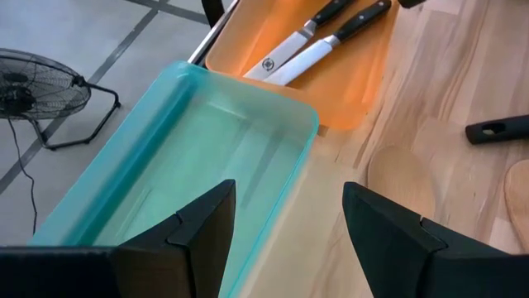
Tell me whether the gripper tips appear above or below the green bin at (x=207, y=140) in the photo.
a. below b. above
a
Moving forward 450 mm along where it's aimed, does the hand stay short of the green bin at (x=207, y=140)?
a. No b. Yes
a
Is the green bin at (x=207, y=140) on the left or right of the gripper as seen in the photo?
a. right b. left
b
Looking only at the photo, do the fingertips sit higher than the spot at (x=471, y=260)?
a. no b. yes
b
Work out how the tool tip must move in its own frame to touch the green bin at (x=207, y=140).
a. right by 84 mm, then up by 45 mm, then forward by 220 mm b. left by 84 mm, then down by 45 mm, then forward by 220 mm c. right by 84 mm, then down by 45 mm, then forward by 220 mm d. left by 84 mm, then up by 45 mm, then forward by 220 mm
b
